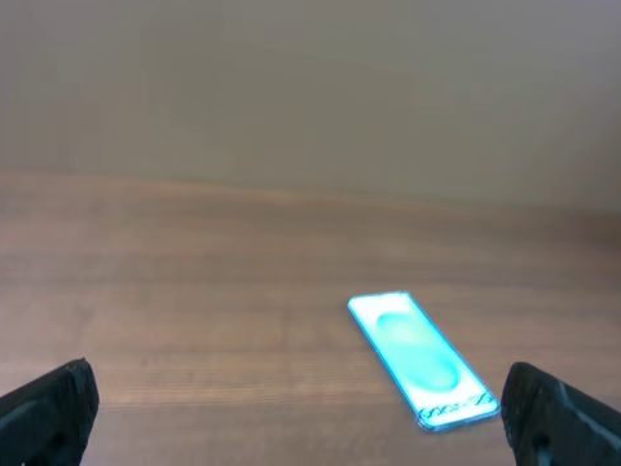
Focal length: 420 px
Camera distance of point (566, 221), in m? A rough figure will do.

Its depth is about 0.70 m.

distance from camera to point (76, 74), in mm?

I'd estimate 505 mm.

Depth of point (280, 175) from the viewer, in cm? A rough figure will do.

Around 62 cm.

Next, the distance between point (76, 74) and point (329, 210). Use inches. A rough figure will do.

I'd say 14 in.

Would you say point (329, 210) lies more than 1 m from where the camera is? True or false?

false

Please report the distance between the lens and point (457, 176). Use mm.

675 mm from the camera.

